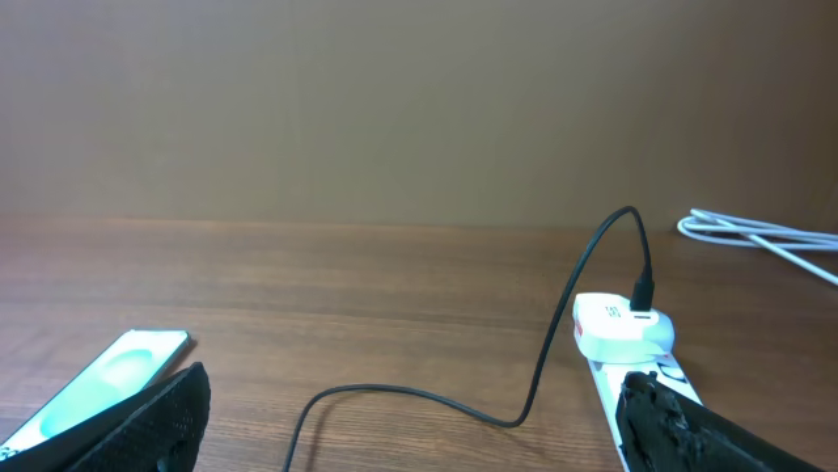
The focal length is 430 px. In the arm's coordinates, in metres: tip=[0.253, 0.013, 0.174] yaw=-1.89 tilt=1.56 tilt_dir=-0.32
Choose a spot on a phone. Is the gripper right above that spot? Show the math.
Phone: at (140, 354)
Going straight down, the gripper lands: below the picture
Gap right in the picture ≈ -0.249 m
Gap up in the picture ≈ 0.222 m
Picture right, in the arm's axes = (cos(yaw), sin(yaw)) = (cos(-1.89), sin(-1.89)) = (-0.314, -0.949)
Picture up, in the arm's axes = (-sin(yaw), cos(yaw)) = (0.949, -0.314)
Move = gap right * picture right + gap up * picture up = -0.249 * (-0.314, -0.949) + 0.222 * (0.949, -0.314) = (0.289, 0.167) m
Goal = tip + move = (0.253, 0.013) + (0.289, 0.167) = (0.542, 0.180) m
Length of the move = sqrt(0.289^2 + 0.167^2) = 0.334 m
Lined up (within 0.02 m)? 0.334 >= 0.02, so no
